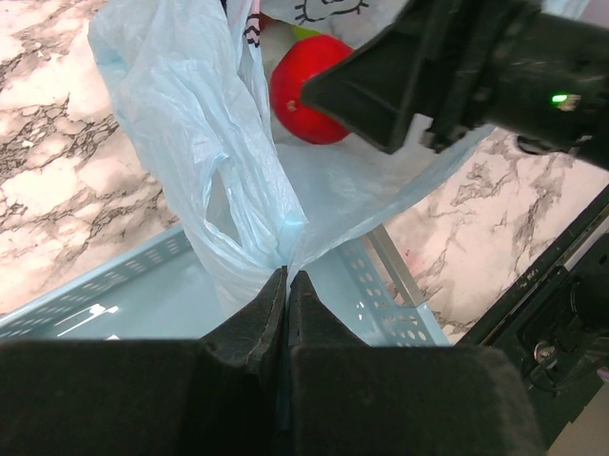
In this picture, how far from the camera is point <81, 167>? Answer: 32.9 cm.
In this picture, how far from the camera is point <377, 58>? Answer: 19.5 cm.
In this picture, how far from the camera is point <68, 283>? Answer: 23.6 cm.
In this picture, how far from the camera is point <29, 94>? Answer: 32.8 cm.
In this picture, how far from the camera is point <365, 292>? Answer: 35.8 cm.
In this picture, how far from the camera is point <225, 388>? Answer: 4.5 cm.
